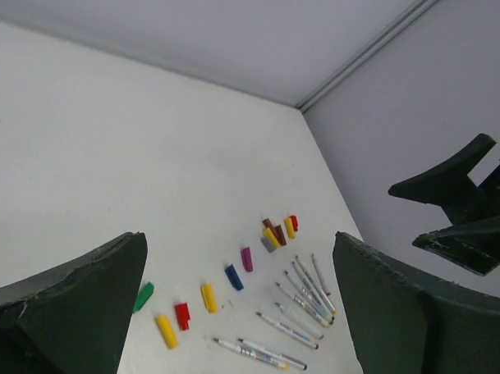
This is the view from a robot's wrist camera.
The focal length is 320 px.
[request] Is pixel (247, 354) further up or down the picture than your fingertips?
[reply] down
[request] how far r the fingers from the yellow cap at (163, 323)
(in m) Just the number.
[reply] 0.292
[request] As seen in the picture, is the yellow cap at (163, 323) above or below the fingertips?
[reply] below
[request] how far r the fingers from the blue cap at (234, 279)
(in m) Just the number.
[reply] 0.362
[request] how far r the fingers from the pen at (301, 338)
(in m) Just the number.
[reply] 0.445
